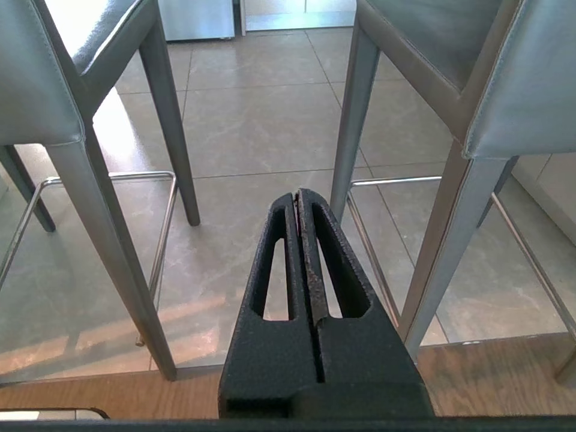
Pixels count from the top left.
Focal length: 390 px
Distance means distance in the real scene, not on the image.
A straight line from the point at (117, 285) to the point at (109, 19) would be 36.0 cm long.
In camera coordinates, the point at (228, 126) has a depth of 143.3 cm.
The distance between the camera and the point at (488, 120) comes out to 33.7 cm.
The depth at the point at (117, 285) is 53.2 cm.
Comparing how far the point at (204, 344) and the point at (109, 19) are from the camera, the farther is the point at (204, 344).
In this photo, of the point at (272, 26) and the point at (0, 312), the more distant one is the point at (272, 26).
